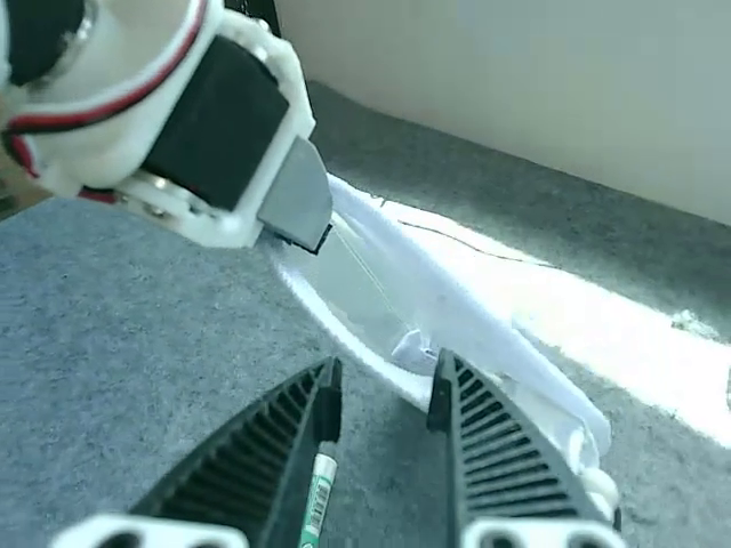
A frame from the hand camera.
How far away does the spot at (x=521, y=225) sit from the point where this was shot (mm)? Answer in JSON. -> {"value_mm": 448}
Please report the distance between the lens and the spot at (x=185, y=62). [mm] Answer in JSON. -> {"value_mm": 106}
How far is the spot at (x=420, y=432) beyond the spot at (x=184, y=41) as seen from the camera (mm)? Answer in JSON. -> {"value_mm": 210}
how far away is the spot at (x=185, y=62) from the spot at (x=521, y=225)
[mm] Answer in JSON. -> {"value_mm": 379}
Can you see whether the spot at (x=653, y=489) or the spot at (x=287, y=491) is farther from the camera? Answer in JSON. -> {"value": "spot at (x=653, y=489)"}
What's the depth to the spot at (x=360, y=102) (mm)? Answer in JSON. -> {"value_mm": 663}
The spot at (x=360, y=102) to the spot at (x=653, y=489), how far (mm)? Answer in JSON. -> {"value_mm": 540}
Find the real distance, not the image one, between the spot at (x=420, y=432) and the spot at (x=287, y=491). [mm] Answer in JSON. -> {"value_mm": 236}
